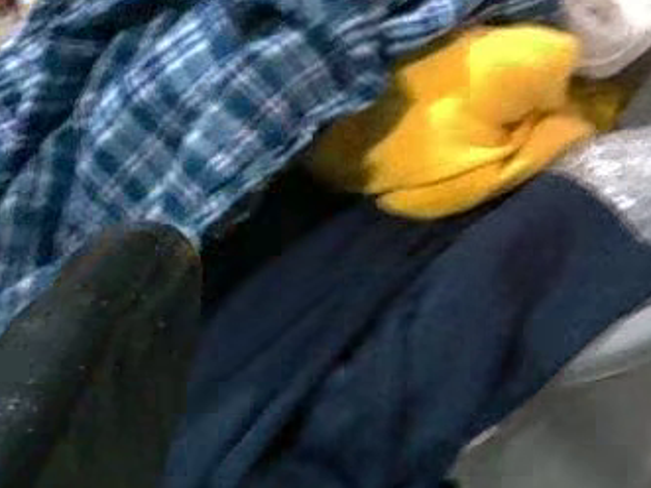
Q1. In this picture, how far from the camera is the yellow garment at (x=469, y=109)?
(A) 32.8 cm
(B) 20.2 cm
(C) 7.7 cm
(D) 12.5 cm
A1. A

Q2. Depth estimate for the surface at (x=632, y=258), please.
(A) 19.2 cm
(B) 53.0 cm
(C) 31.9 cm
(D) 11.5 cm
A2. C

Q3. Give me the depth of the surface at (x=551, y=146).
(A) 34.7 cm
(B) 19.1 cm
A3. A

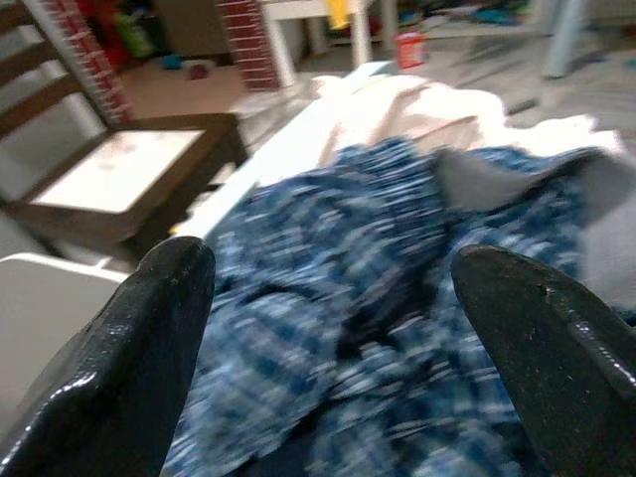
Q4. In this picture, how far from the camera is the blue checked shirt at (x=398, y=289)?
(A) 100.6 cm
(B) 21.5 cm
(C) 217.7 cm
(D) 46.5 cm
A4. B

Q5. Depth estimate for the surface at (x=272, y=219), please.
(A) 22.2 cm
(B) 7.7 cm
(C) 4.5 cm
(D) 13.1 cm
A5. A

Q6. Give me the depth of the surface at (x=156, y=347).
(A) 6.6 cm
(B) 10.3 cm
(C) 16.2 cm
A6. A

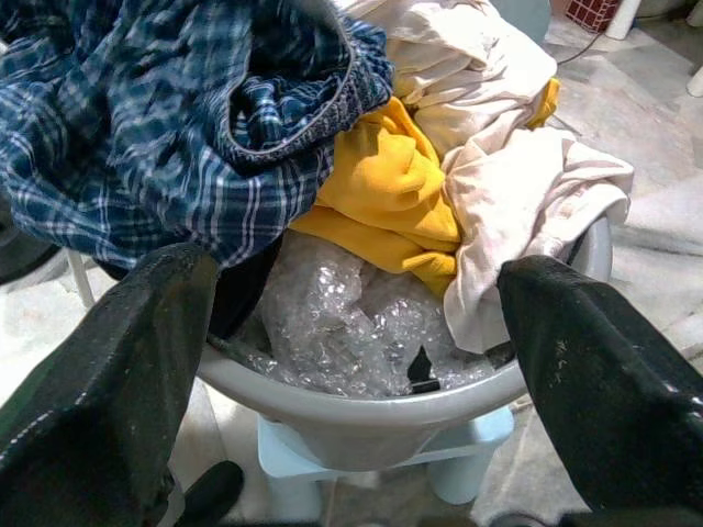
Q7. In this picture, how far from the camera is the surface at (x=529, y=295)?
(A) 16.0 cm
(B) 8.9 cm
A7. B

Q8. Depth estimate for the gray basin at (x=419, y=411), please.
(A) 11.9 cm
(B) 22.3 cm
(C) 6.3 cm
A8. B

Q9. Give me the depth of the surface at (x=203, y=32).
(A) 21.8 cm
(B) 14.6 cm
(C) 32.5 cm
(D) 48.7 cm
A9. A

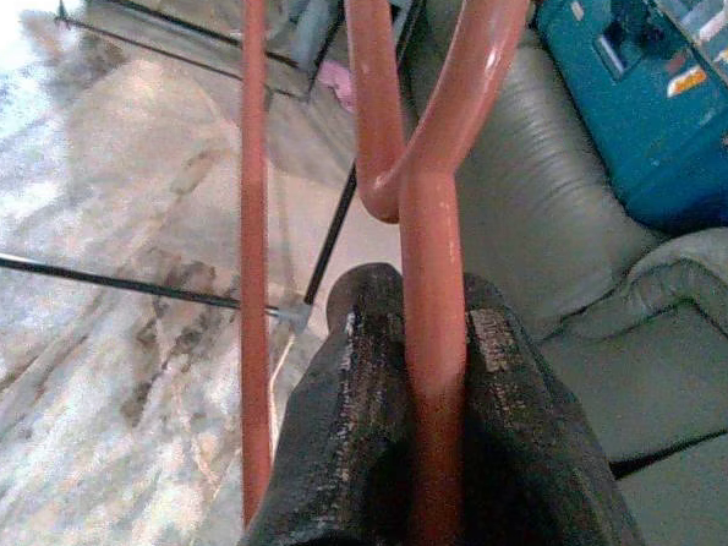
Q10. In this picture, how far from the camera is the surface at (x=443, y=198)?
(A) 6.6 cm
(B) 13.2 cm
(C) 3.3 cm
A10. A

Q11. Depth estimate for the grey-green sofa at (x=563, y=263), please.
(A) 47.0 cm
(B) 101.5 cm
(C) 69.1 cm
A11. C

Q12. Give me the depth of the surface at (x=559, y=234).
(A) 70.4 cm
(B) 102.3 cm
(C) 148.9 cm
A12. A

